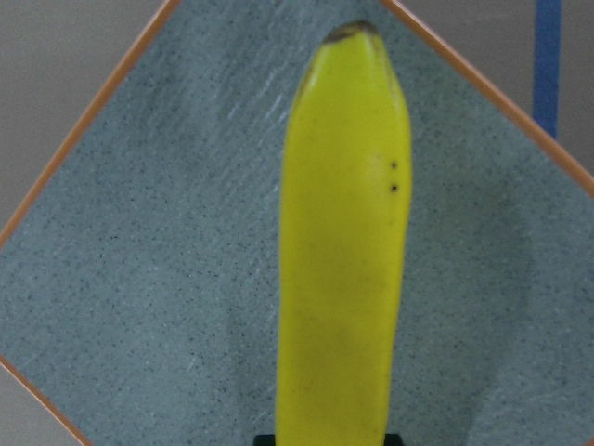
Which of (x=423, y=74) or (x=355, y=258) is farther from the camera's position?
(x=423, y=74)

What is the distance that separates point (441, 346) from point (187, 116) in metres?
0.136

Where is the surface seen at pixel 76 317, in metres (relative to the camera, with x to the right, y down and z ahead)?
(-0.097, 0.041, 0.189)

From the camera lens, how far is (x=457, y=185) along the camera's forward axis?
155mm

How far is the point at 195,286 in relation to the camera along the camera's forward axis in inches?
7.77

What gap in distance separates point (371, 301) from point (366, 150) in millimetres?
41

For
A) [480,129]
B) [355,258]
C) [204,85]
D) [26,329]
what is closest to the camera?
[355,258]

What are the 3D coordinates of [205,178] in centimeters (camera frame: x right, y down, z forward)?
(-3.9, -2.0, 18.3)

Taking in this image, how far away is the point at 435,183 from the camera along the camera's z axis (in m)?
0.159

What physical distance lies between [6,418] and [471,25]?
0.337 m

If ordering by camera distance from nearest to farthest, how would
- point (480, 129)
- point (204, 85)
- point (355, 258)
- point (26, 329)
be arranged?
point (355, 258)
point (480, 129)
point (204, 85)
point (26, 329)

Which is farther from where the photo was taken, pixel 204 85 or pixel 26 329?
pixel 26 329

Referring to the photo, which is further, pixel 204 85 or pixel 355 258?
pixel 204 85

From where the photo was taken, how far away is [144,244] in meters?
0.191

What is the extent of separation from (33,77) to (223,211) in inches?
5.57

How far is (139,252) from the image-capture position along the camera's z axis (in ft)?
0.627

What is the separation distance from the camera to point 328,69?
111mm

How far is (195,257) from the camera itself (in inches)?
7.69

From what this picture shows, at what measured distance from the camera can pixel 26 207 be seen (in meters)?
0.175

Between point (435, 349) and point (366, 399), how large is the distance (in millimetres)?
60

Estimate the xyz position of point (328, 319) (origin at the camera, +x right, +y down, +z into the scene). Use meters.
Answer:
(0.009, 0.026, 0.120)

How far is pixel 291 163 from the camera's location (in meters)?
0.118

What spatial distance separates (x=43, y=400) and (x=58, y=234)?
0.074 m
